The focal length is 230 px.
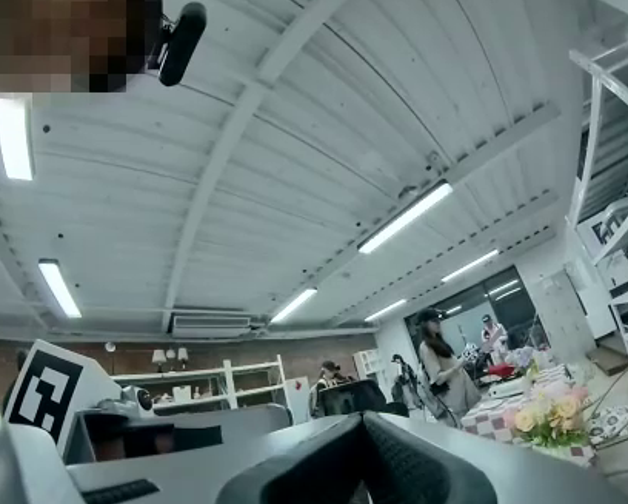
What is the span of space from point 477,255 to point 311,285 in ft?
10.36

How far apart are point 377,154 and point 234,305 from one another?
340.9 centimetres

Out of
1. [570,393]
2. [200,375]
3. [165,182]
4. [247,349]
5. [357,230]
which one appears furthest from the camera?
[247,349]

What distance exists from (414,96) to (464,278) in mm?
4123

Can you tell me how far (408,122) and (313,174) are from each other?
3.104 ft

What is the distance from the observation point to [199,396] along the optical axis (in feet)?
10.57

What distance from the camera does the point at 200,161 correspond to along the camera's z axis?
184.6cm

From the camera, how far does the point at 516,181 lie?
2428mm

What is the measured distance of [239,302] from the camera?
13.091 ft

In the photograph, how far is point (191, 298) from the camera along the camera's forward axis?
11.590 ft

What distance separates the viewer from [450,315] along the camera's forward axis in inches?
180.60

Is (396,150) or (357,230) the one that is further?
(357,230)

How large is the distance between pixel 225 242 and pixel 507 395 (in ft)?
9.73

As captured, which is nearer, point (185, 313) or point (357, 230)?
point (357, 230)

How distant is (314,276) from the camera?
12.066 feet

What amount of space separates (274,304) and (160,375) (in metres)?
2.25

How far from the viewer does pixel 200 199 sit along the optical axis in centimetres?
187.7

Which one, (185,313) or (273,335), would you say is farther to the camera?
(273,335)

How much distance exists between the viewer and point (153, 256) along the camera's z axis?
257.7cm

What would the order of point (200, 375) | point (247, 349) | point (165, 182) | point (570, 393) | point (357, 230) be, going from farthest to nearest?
point (247, 349)
point (200, 375)
point (357, 230)
point (165, 182)
point (570, 393)

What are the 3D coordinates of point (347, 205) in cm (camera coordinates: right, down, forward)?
(35.1, -51.2, 256.4)

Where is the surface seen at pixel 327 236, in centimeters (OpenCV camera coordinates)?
(16.1, -19.6, 296.9)

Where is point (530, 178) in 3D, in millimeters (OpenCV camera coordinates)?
(2872, -1201, 2375)
